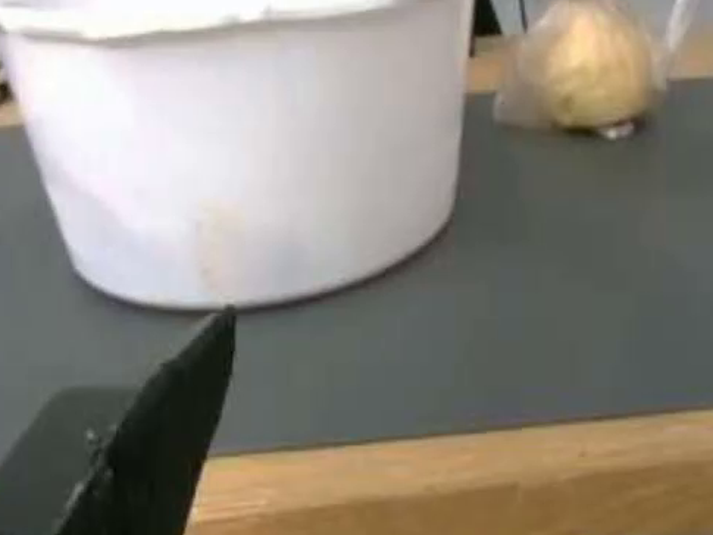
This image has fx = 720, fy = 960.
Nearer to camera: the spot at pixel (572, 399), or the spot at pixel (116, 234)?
spot at pixel (572, 399)
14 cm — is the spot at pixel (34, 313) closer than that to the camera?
nope
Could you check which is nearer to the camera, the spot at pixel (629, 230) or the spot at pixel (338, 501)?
spot at pixel (338, 501)
